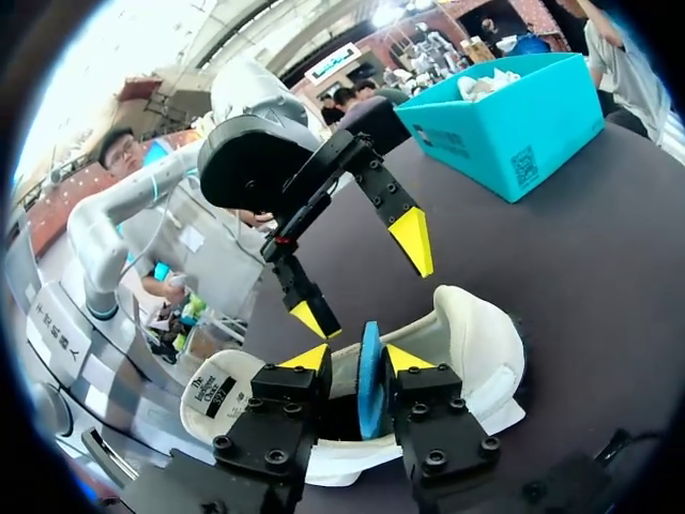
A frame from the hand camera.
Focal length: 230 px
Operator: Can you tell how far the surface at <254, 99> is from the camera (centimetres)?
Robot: approximately 15.5 centimetres
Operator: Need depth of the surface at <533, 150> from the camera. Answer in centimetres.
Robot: approximately 18.9 centimetres
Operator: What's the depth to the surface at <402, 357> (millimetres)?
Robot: approximately 96 millimetres
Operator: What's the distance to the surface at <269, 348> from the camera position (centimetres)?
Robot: approximately 41.5 centimetres
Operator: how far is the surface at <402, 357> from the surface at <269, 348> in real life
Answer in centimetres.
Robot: approximately 40.0 centimetres
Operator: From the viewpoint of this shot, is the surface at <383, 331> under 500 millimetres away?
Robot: yes
